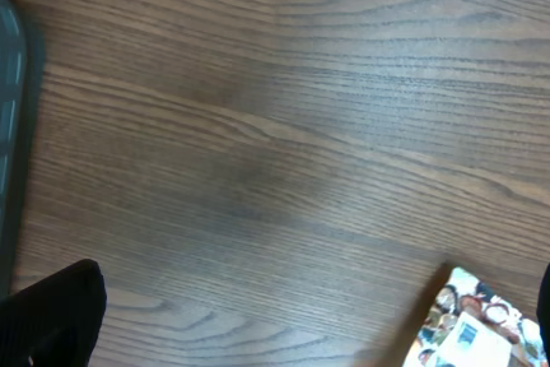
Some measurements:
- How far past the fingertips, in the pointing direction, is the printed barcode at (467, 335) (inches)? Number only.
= 6.5
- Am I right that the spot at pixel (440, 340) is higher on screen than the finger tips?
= no
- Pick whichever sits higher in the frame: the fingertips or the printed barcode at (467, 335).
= the fingertips
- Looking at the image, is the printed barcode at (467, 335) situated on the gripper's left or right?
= right
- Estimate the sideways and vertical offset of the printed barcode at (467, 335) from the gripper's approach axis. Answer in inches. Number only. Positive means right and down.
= [5.0, 8.9]
